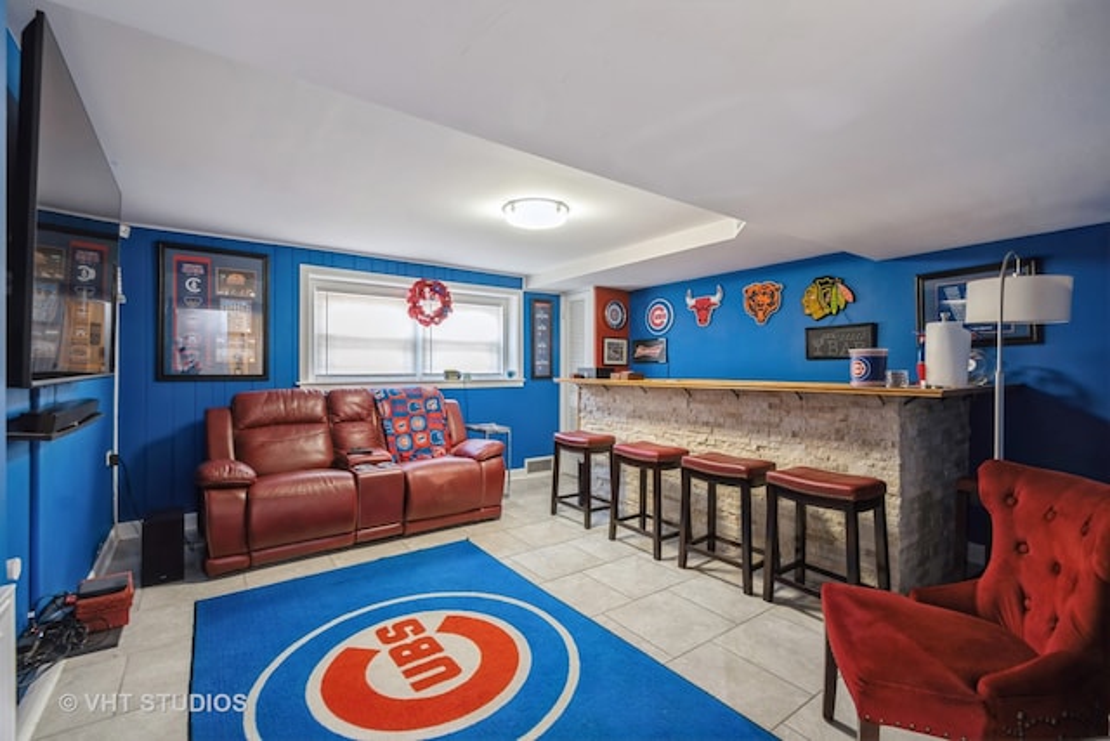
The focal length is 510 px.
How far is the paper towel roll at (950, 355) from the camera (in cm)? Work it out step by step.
Edges: (947, 321), (947, 389)
Physical size ≈ 33.7 cm
Size in pixels = 389 - 321 = 68 px
Distance from the camera = focal length · physical size / size in pixels = 510 · 33.7 / 68 = 252.8 cm
